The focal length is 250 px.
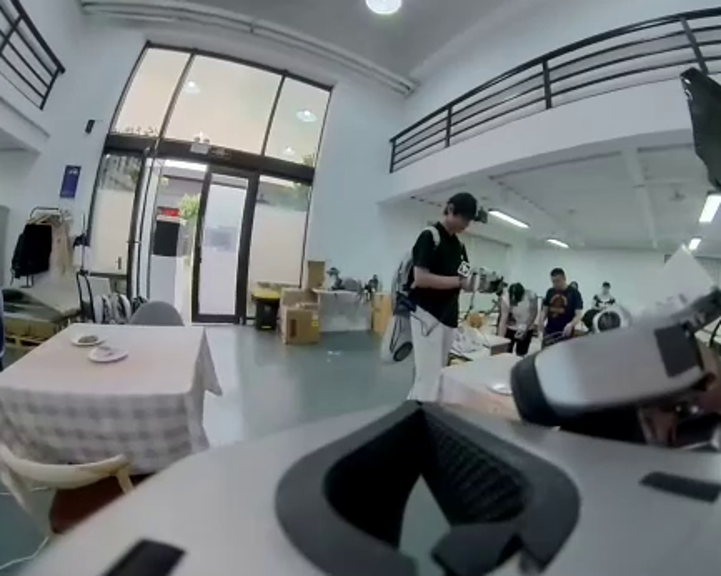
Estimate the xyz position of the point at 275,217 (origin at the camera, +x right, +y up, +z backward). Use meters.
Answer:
(-1.396, 1.125, -4.030)

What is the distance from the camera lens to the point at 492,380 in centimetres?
110.3

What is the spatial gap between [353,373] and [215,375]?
1617 mm

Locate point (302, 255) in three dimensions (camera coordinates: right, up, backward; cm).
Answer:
(-98.4, 53.8, -427.0)

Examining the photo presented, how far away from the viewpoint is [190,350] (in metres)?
0.921

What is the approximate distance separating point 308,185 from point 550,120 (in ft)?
11.897

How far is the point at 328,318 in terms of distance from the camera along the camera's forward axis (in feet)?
13.331

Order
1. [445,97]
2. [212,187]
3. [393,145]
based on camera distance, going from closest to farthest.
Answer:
[445,97] → [212,187] → [393,145]

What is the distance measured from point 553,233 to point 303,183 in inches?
194.73

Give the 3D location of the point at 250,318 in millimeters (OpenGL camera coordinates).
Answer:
(-1776, -493, -4053)

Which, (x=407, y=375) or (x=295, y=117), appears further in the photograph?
(x=295, y=117)

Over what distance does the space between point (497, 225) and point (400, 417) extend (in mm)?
5656

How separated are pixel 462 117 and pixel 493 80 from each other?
649 mm

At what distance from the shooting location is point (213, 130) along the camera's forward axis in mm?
3403

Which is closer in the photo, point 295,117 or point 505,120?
point 505,120

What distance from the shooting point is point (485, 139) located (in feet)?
7.566

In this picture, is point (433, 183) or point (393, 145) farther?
point (393, 145)

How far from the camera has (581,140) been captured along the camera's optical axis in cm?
135.7

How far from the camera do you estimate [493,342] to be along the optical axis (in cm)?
234.1

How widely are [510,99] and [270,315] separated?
430.2 cm

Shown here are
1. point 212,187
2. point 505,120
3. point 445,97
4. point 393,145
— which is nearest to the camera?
point 505,120

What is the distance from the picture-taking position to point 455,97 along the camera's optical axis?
2909 millimetres

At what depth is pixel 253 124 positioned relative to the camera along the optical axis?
3.613 meters
